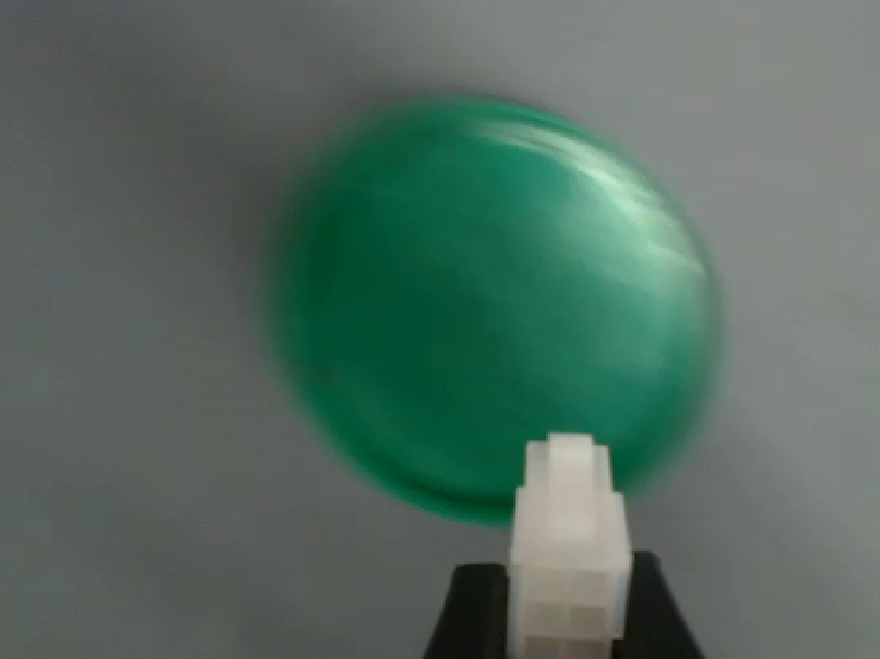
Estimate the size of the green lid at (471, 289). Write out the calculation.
Real size ≈ 9.2 cm
Opposite edges: (331, 149), (649, 467)
Size in pixels = sqrt((649 - 331)^2 + (467 - 149)^2) = 450 px
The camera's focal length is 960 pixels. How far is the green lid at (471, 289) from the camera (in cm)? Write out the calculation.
Depth = focal length * real size / size in pixels = 960 * 9.2 / 450 = 19.6 cm
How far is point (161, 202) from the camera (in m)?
0.195
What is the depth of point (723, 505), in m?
0.213
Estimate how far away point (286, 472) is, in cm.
21.5
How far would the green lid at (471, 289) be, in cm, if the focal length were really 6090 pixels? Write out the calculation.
Depth = focal length * real size / size in pixels = 6090 * 9.2 / 450 = 124.5 cm
